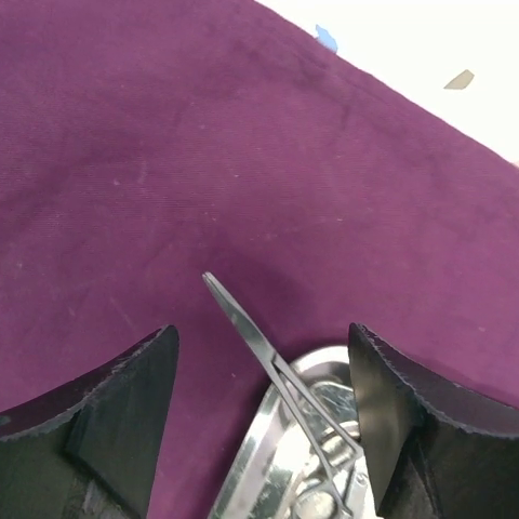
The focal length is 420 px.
Tell me the gap between the fingertips and the cloth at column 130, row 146.
(A) 8.6 centimeters
(B) 18.8 centimeters
A
Please identify which of the tray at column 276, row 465 and the scissors is closest to the gripper fingertips.
(A) the tray
(B) the scissors
B
